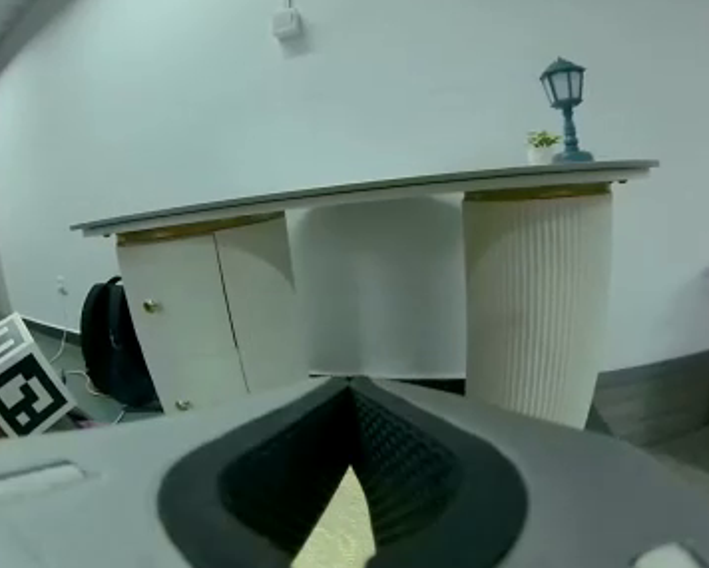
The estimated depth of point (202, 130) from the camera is 91.9 cm.
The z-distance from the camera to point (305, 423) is 8.9 cm.
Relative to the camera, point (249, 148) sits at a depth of 90.5 cm.
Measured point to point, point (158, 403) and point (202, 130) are 106.1 cm apart.
